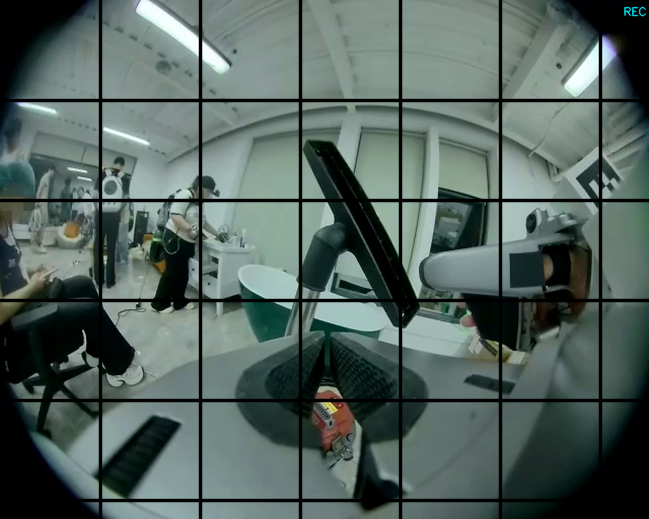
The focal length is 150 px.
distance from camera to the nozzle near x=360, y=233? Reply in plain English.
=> The camera is separated from the nozzle near x=360, y=233 by 16 centimeters.
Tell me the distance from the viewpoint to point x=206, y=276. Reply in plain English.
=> Point x=206, y=276 lies at roughly 150 centimeters from the camera.
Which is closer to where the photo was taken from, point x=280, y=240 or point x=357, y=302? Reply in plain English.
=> Comparing point x=280, y=240 and point x=357, y=302, the smaller distance from the camera belongs to point x=357, y=302.
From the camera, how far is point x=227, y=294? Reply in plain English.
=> Point x=227, y=294 is at a depth of 154 centimeters.
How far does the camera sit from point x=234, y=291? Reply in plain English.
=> The distance from the camera to point x=234, y=291 is 164 centimeters.
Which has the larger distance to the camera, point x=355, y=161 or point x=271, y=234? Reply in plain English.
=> Given point x=355, y=161 and point x=271, y=234, the farther one from the lens is point x=271, y=234.
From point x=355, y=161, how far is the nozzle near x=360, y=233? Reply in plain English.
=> From point x=355, y=161 to the nozzle near x=360, y=233 it is 186 centimeters.
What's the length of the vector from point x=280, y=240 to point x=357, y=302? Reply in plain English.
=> Between point x=280, y=240 and point x=357, y=302, the distance is 120 centimeters.
